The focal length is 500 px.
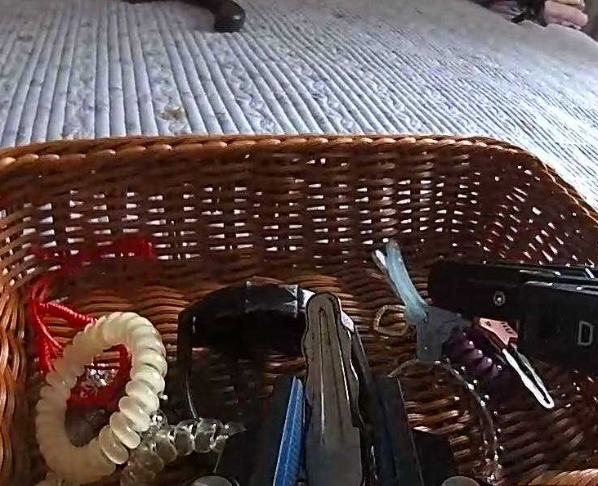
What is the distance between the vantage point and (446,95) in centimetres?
48.5

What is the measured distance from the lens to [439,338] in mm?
182

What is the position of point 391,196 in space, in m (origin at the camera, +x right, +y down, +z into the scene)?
(0.044, -0.022, 0.240)

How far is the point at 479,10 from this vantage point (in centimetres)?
100.1

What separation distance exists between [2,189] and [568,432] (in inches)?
9.87

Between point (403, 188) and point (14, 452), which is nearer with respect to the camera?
point (14, 452)

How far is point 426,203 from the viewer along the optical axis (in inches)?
9.79

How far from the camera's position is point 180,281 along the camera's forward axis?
0.700 feet

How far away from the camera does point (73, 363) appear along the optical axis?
146mm

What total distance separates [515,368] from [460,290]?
0.049 metres

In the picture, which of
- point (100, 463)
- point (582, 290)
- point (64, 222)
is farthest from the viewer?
point (64, 222)

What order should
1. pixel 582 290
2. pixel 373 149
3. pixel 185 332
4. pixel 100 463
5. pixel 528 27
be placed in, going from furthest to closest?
pixel 528 27
pixel 373 149
pixel 185 332
pixel 100 463
pixel 582 290

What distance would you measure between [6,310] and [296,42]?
0.447m

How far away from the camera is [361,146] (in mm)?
223

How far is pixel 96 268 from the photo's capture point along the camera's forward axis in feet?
0.659

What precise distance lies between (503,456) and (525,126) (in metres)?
0.399

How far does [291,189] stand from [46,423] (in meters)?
0.137

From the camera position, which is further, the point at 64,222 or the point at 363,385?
the point at 64,222

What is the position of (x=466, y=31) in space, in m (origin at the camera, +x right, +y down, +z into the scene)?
(0.278, -0.363, 0.774)

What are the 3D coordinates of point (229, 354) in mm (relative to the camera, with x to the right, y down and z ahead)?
(-22, 35, 154)

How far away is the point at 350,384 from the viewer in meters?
0.125

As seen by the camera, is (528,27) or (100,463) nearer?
(100,463)
